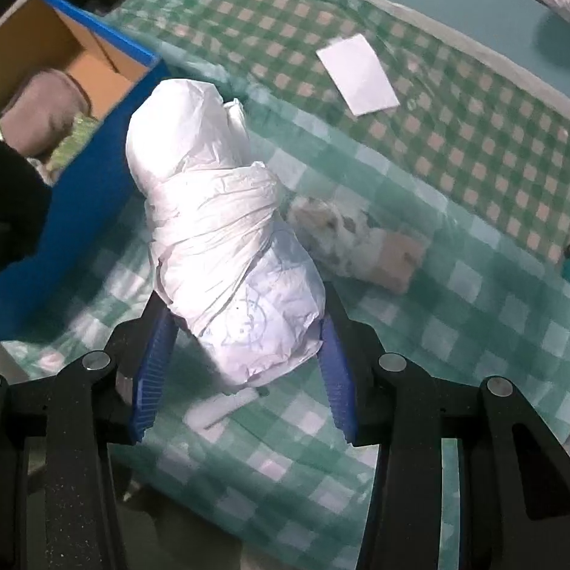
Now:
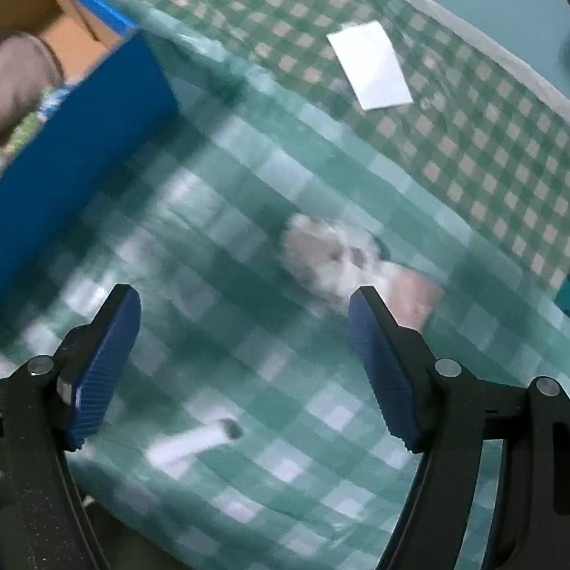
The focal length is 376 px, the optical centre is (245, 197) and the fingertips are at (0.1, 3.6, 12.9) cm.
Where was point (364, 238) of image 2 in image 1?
[353, 211]
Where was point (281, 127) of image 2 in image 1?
[279, 131]
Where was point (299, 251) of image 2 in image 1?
[301, 223]
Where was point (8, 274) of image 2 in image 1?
[54, 274]
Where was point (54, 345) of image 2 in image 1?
[103, 334]
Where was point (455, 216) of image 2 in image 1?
[446, 200]
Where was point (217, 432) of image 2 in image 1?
[246, 392]
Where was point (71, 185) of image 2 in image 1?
[111, 190]
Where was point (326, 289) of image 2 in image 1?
[326, 253]
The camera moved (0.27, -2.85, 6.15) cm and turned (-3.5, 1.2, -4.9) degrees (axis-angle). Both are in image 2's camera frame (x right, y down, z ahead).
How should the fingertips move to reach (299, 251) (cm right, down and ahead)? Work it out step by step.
In image 1: (301, 223)
Lens distortion: small
Without the rotation = (301, 223) rotated by (3.5, -1.2, 4.9) degrees = (291, 204)
Disparity in y = 204 - 251 = -47 px
Pixels from centre = 204 - 197 = 7 px
Depth = (focal length × move down - pixels from centre × move ahead) / disparity = (376 × (-2.85) - 7 × 6.15) / (-47) = (-1071.6 - 43.05) / (-47) = -1114.65 / (-47) = 23.7 cm
Right of the camera = (x - centre x) × depth / focal length = (299 - 245) × 23.7 / 376 = 3.4 cm
Down from the camera = (y - centre y) × depth / focal length = (251 - 197) × 23.7 / 376 = 3.4 cm
Offset = (right, down, depth) - fingertips = (3.4, 3.4, 23.7) - (0.1, 3.6, 12.9) = (3.3, -0.2, 10.8) cm
Between the fingers? no
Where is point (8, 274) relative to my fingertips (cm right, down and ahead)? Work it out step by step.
In image 1: (54, 274)
Lens distortion: too large to triangulate
Depth by eye ≈ 26.5 cm
Right of the camera ≈ -19.8 cm
Down from the camera ≈ 6.4 cm
Offset = (right, down, depth) - fingertips = (-19.8, 6.4, 26.5) - (0.1, 3.6, 12.9) = (-19.9, 2.8, 13.6) cm
Between the fingers? no
